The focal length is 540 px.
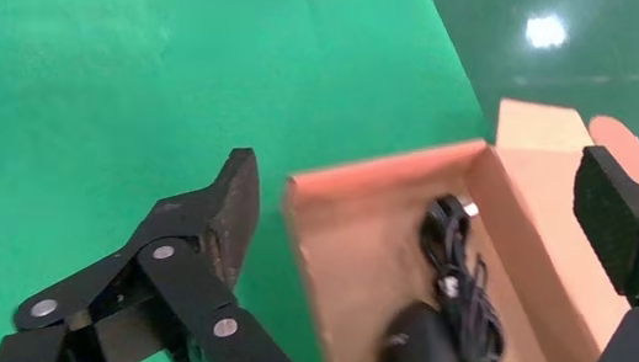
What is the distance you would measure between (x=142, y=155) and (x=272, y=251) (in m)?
0.13

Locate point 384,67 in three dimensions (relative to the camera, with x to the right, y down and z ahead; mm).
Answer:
(65, -113, 524)

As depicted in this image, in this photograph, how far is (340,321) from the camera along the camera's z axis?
39.4cm

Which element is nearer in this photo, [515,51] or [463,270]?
[463,270]

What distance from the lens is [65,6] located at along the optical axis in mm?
488

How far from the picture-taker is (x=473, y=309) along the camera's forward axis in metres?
0.39

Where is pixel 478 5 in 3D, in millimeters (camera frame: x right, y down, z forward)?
(188, -207, 605)

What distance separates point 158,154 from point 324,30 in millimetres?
209

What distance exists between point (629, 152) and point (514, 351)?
0.28 meters

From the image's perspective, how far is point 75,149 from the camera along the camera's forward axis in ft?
1.40

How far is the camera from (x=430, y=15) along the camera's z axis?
1.891 feet

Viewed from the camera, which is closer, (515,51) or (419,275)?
(419,275)

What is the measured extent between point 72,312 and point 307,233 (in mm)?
328

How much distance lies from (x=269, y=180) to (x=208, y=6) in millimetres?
196

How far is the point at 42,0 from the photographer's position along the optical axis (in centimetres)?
48.6

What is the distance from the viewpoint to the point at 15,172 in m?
0.41

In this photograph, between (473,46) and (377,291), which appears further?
(473,46)

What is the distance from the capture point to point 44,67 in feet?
1.49

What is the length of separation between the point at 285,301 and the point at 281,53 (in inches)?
9.27

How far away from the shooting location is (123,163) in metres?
0.43

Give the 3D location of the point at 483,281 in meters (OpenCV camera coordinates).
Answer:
(0.131, 0.080, 0.422)
